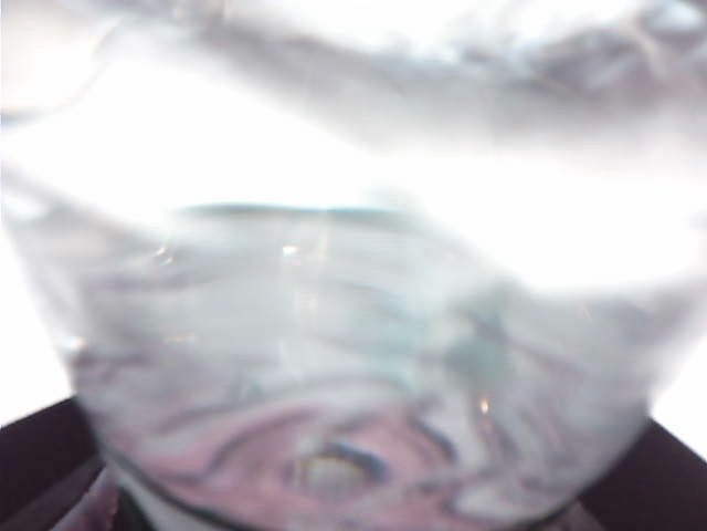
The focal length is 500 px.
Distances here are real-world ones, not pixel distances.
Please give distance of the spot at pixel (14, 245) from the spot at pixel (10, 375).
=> 4.0 inches.
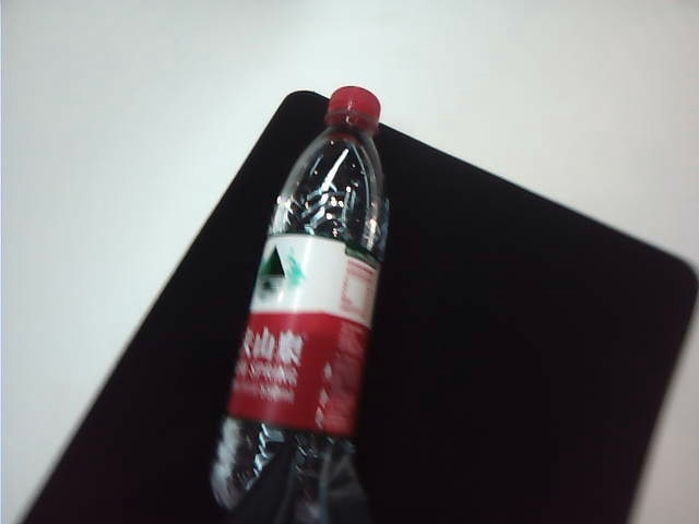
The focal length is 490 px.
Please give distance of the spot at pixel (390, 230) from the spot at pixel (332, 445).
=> 5.3 inches.
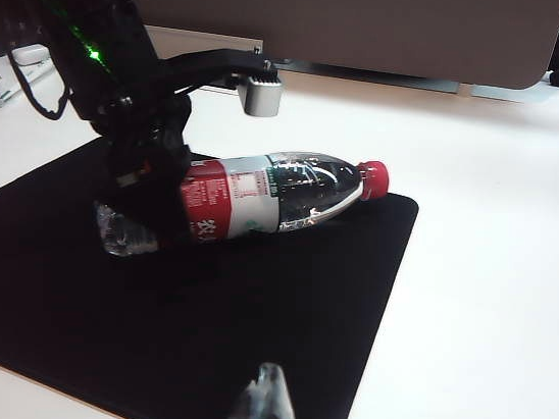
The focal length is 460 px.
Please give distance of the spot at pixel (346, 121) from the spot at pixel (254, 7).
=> 11.5 inches.
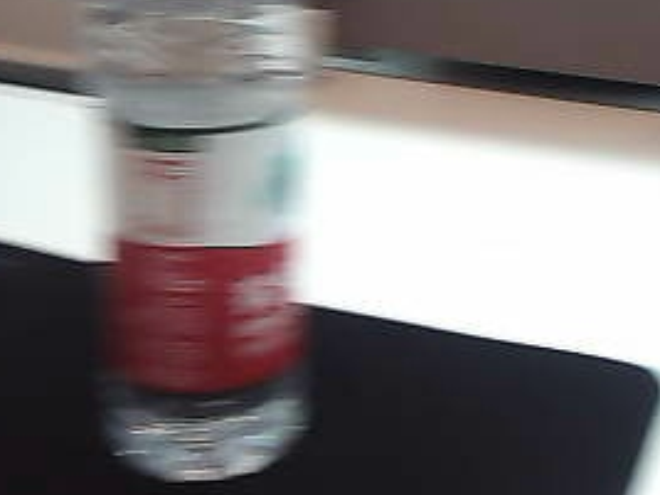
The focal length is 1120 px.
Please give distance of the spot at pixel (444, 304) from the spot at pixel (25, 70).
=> 18.3 inches.
